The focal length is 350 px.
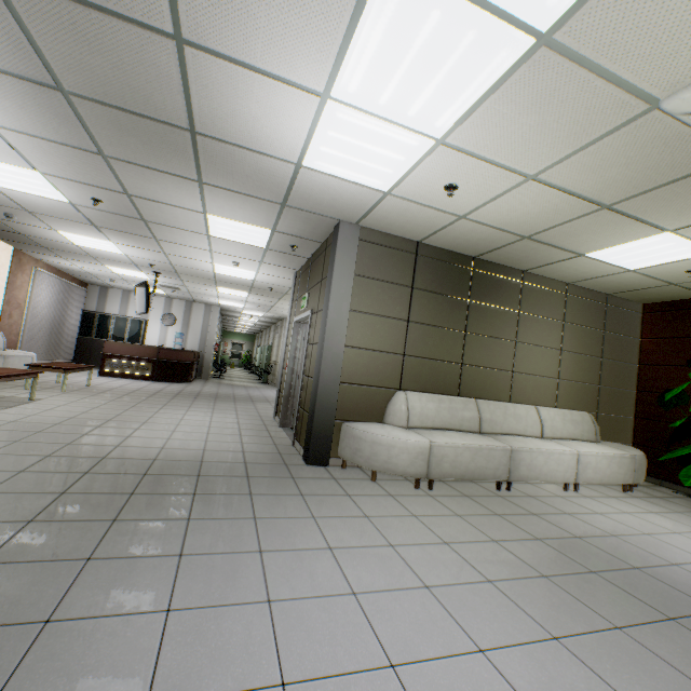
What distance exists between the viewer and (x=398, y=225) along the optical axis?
4602 mm

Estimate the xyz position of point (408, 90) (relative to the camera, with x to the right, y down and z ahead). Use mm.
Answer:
(440, -1780, 2408)

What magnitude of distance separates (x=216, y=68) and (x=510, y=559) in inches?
168

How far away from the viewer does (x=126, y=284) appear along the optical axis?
12.7m

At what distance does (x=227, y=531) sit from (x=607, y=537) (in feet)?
11.8

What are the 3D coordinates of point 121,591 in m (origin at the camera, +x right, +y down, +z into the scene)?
(-1.18, 1.29, 1.82)

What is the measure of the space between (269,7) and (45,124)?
2890 mm

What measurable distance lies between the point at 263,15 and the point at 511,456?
194 inches

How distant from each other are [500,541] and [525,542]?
0.24 meters

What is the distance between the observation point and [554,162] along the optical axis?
2.98m

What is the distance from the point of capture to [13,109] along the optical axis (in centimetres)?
322

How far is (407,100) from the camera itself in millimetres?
2504

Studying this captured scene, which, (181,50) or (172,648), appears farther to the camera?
(181,50)

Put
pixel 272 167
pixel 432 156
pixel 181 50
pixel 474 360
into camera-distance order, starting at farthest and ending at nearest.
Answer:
pixel 474 360
pixel 272 167
pixel 432 156
pixel 181 50

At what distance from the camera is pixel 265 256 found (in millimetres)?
6852

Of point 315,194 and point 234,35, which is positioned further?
point 315,194

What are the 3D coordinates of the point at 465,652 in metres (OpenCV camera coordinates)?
(0.60, 1.52, 1.71)

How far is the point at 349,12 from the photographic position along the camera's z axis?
1.94 meters

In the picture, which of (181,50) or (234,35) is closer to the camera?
(234,35)

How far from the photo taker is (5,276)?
350 inches

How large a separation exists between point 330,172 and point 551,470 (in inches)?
185

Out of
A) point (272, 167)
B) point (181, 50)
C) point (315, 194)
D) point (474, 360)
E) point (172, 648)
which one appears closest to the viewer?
point (172, 648)

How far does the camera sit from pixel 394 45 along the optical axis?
6.88 ft
